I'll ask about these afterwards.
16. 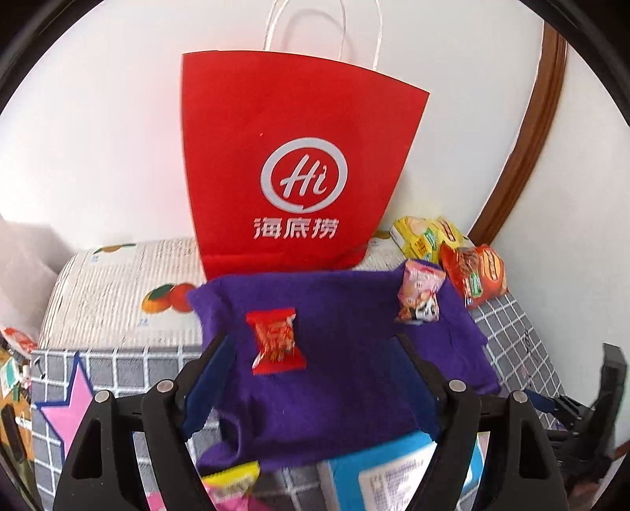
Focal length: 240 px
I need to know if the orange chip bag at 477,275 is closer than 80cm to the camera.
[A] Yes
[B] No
A

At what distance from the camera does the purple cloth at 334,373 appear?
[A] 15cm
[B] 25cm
B

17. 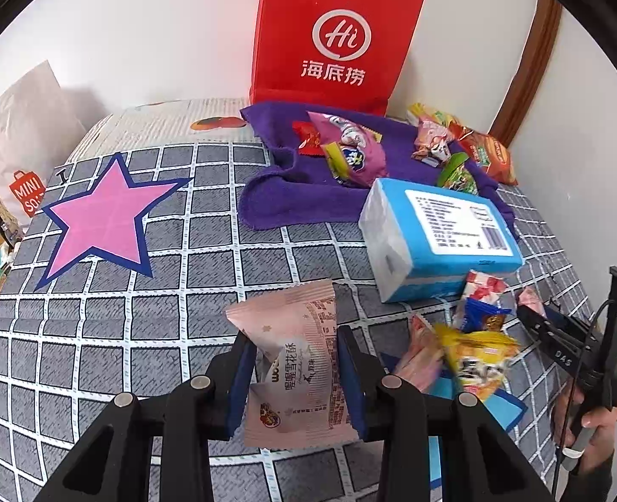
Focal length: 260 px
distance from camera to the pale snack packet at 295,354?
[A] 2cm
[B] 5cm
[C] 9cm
C

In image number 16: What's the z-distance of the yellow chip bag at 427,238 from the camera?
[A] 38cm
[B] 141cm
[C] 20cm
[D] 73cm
A

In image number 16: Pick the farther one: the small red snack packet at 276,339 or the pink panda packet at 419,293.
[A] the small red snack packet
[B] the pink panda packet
B

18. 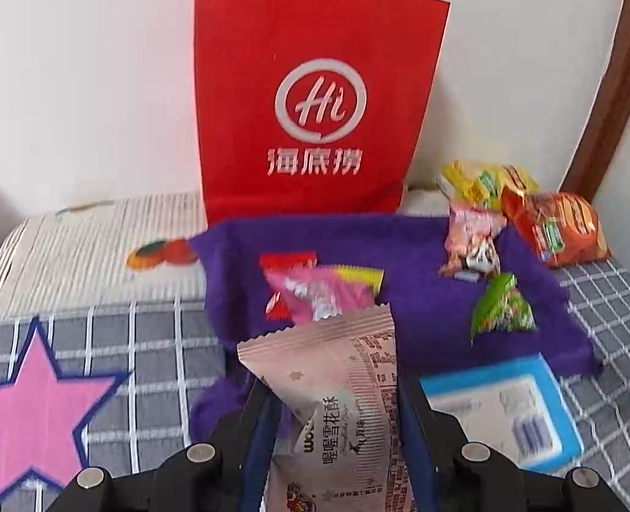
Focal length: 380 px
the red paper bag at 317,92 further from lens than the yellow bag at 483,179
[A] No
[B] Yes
A

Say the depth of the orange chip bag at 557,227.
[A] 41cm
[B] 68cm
A

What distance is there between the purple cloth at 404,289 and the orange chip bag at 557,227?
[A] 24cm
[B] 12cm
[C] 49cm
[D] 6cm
A

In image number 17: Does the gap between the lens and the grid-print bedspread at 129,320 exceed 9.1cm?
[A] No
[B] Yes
B

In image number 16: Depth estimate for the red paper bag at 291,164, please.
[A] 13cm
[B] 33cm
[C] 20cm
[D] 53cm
C

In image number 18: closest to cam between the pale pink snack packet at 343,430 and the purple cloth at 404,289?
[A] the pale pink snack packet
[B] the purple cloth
A

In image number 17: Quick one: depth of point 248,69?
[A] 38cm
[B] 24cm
A

